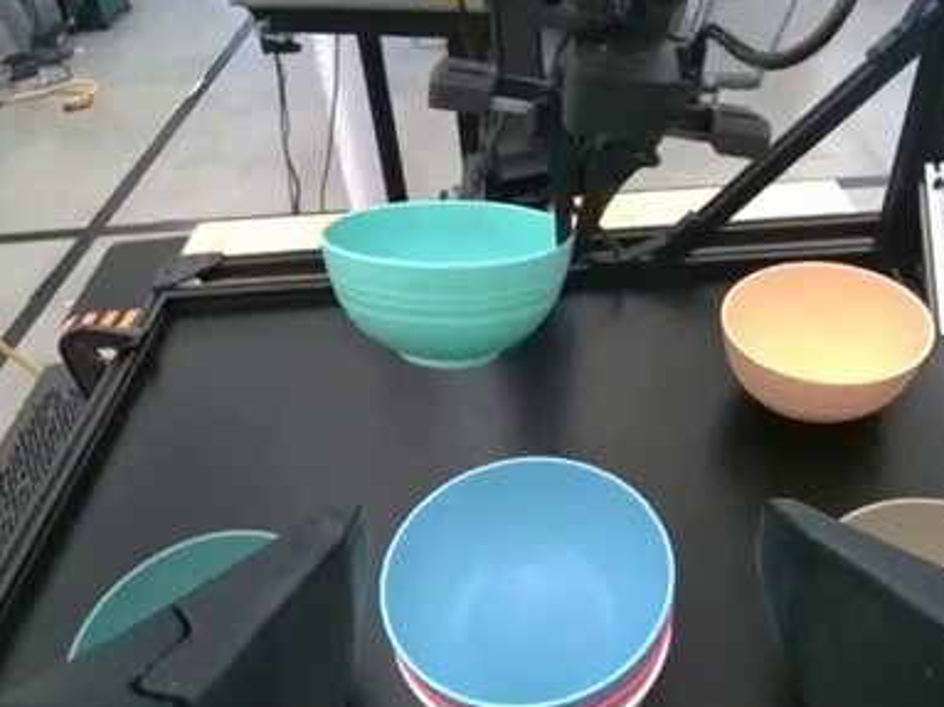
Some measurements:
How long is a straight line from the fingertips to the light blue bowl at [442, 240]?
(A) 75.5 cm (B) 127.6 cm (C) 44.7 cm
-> C
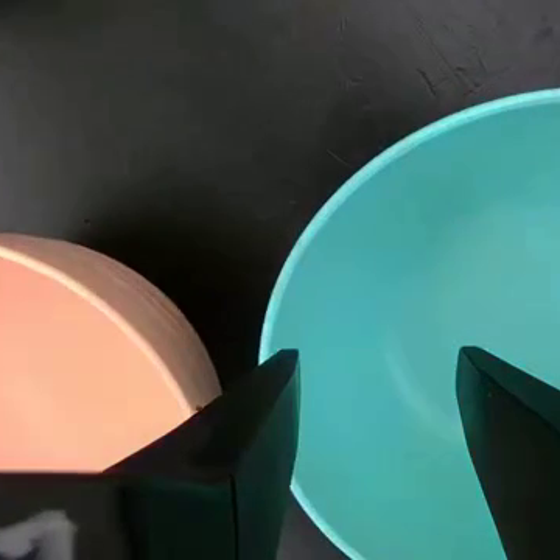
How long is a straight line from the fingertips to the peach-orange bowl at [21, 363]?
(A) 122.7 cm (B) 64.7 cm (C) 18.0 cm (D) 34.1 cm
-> C
